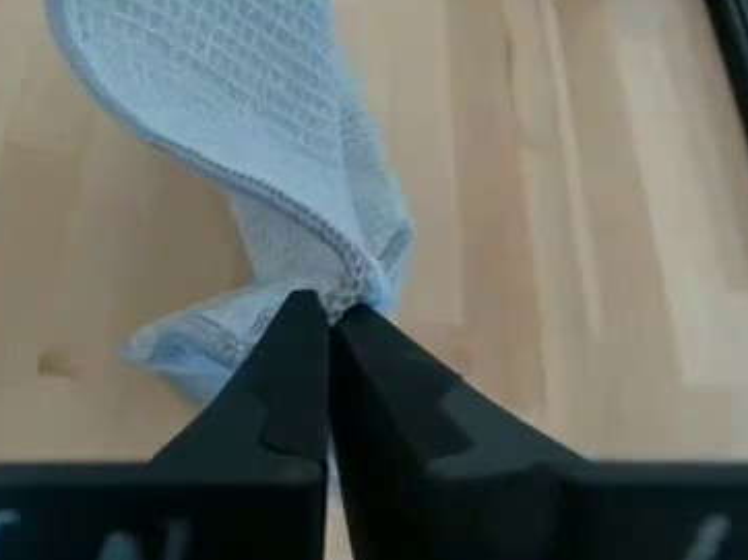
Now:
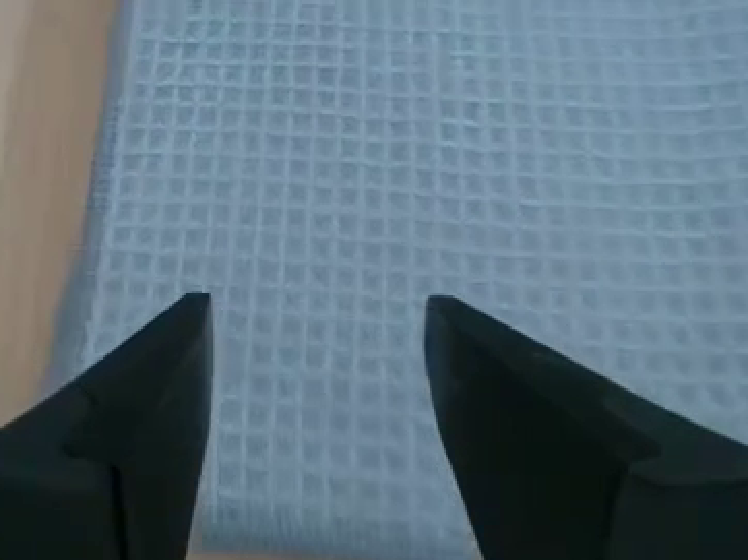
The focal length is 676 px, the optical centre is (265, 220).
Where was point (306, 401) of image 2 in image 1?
hidden
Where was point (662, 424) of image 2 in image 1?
on the gripper
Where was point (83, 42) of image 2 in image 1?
[16, 257]
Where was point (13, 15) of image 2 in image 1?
out of view
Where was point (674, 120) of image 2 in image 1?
hidden
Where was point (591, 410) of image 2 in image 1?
on the gripper
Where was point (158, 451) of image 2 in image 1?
on the gripper
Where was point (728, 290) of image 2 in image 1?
hidden
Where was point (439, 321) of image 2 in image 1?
on the gripper
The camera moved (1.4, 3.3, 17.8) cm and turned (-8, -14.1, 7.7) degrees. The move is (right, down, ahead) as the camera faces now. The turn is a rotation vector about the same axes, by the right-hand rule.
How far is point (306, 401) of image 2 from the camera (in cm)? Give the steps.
Same point in image 1: hidden, so can't triangulate
Estimated depth ≈ 16.5 cm
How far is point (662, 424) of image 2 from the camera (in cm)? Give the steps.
Same point in image 1: it moves with the camera, so can't triangulate
Estimated depth ≈ 6.4 cm
